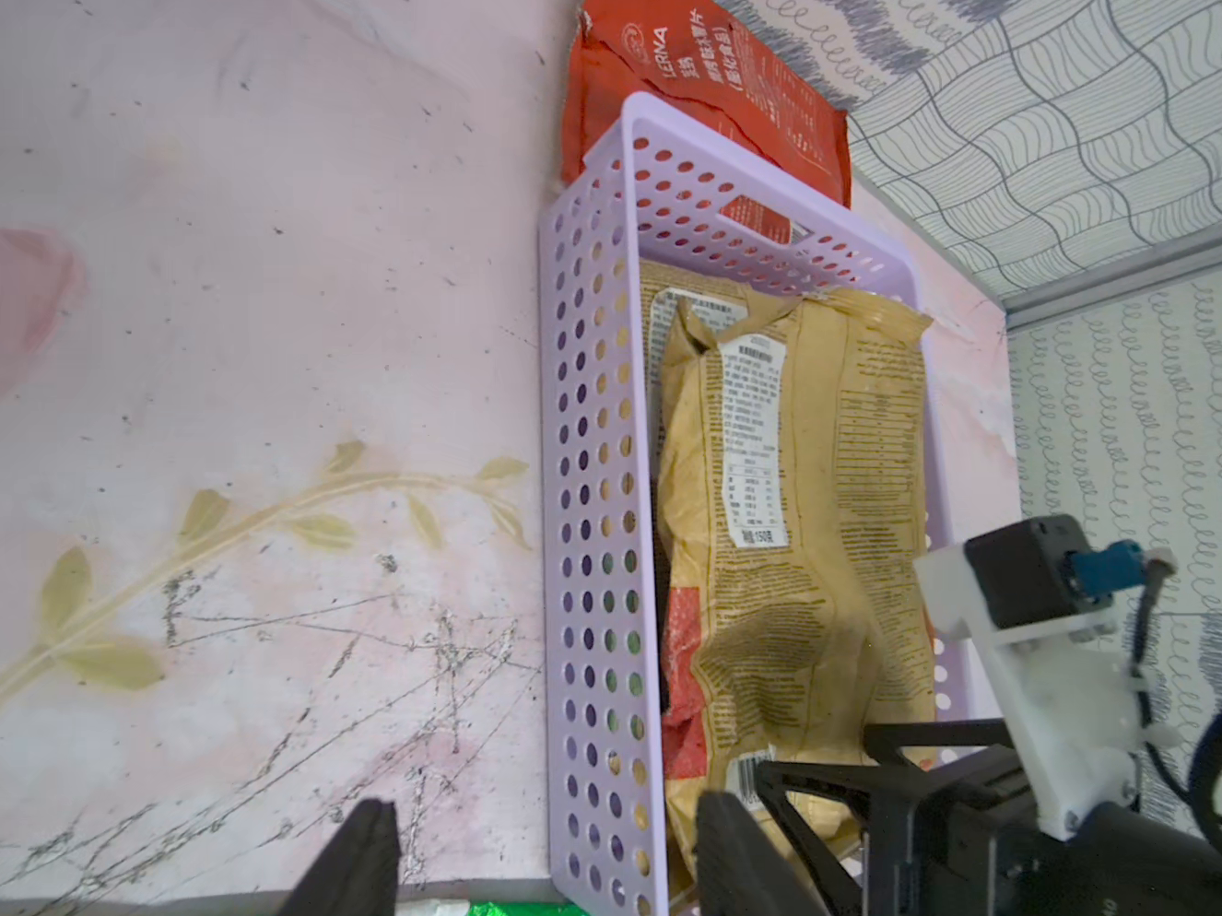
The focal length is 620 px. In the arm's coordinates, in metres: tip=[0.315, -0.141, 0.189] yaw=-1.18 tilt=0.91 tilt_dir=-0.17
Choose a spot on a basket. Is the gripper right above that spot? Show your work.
Basket: pixel (665, 173)
Spot straight below the gripper: (291, 729)
Offset right in the picture ≈ 0.141 m
Offset up in the picture ≈ 0.243 m
Picture right, in the arm's axes = (cos(yaw), sin(yaw)) = (cos(-1.18), sin(-1.18)) = (0.381, -0.925)
Picture up, in the arm's axes = (-sin(yaw), cos(yaw)) = (0.925, 0.381)
Move = offset right × picture right + offset up × picture up = 0.141 × (0.381, -0.925) + 0.243 × (0.925, 0.381) = (0.278, -0.038) m
Goal = tip + move = (0.315, -0.141) + (0.278, -0.038) = (0.593, -0.179) m
Length of the move = √(0.278² + (-0.038)²) = 0.281 m
Lined up (within 0.02 m)? 0.281 ≥ 0.02, so no
